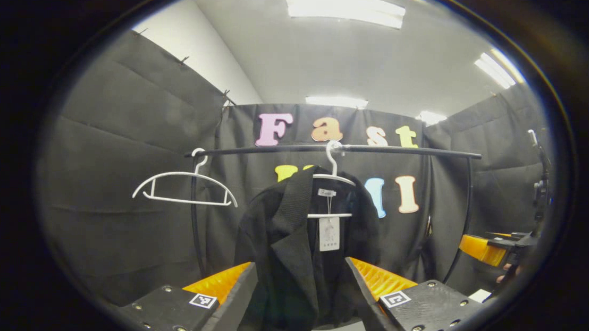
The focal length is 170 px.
Looking at this photo, would you say point 203,200 is nearer to the camera than point 354,151?
a: No
b: Yes
a
Depth of point 336,131 from the viewer?
a: 1321 millimetres
b: 2525 millimetres
c: 691 millimetres
a
Which is at a greater distance from the camera, point 280,231 or point 233,111?
a: point 233,111
b: point 280,231
a
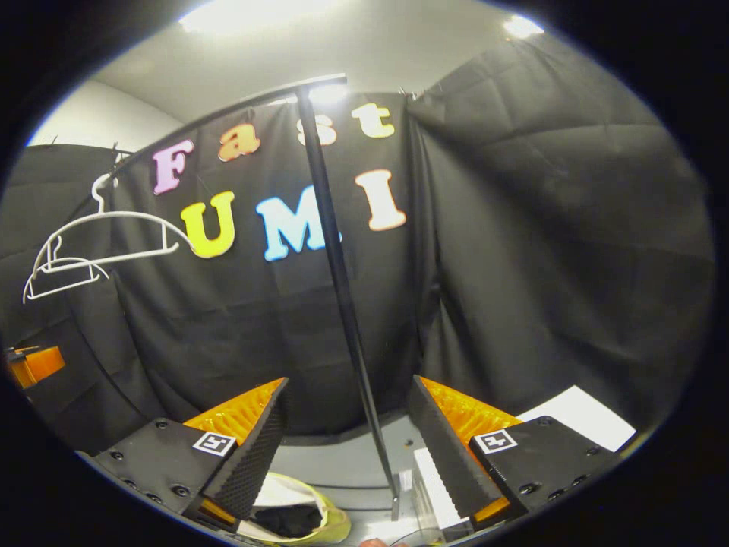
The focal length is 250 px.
Looking at this photo, would you say point 298,194 is nearer to the camera than point 517,229?
a: No
b: Yes
a
Depth of point 340,349 from the viewer?
a: 629 millimetres
b: 1183 millimetres
b
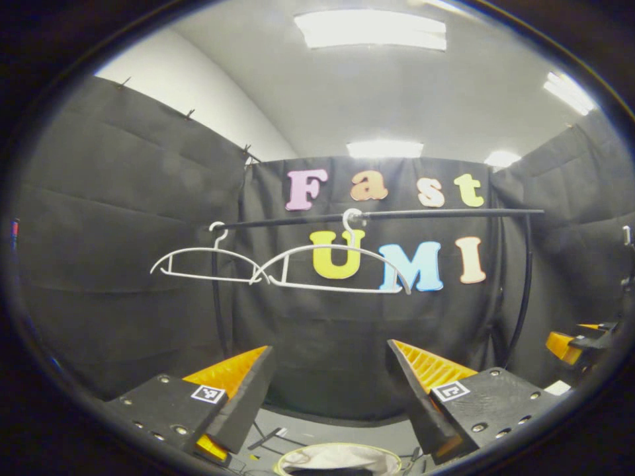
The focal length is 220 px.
Looking at this photo, would you say point 327,127 is nearer to the camera than point 242,239?
a: Yes
b: No
b
Depth of point 319,123 from the viewer?
a: 3541 millimetres
b: 5538 millimetres
c: 1447 millimetres
d: 2264 millimetres
d
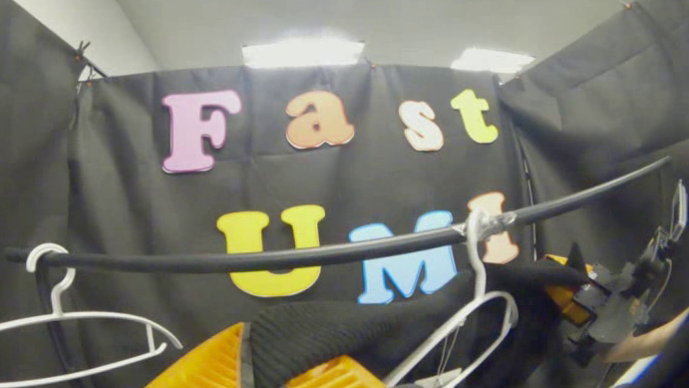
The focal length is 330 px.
Looking at this photo, would you say point 245,243 is nearer to the camera than point 131,18?
a: No
b: Yes
b
Depth of point 492,143 from the viewer?
a: 2277 millimetres
b: 1359 millimetres
c: 811 millimetres
b
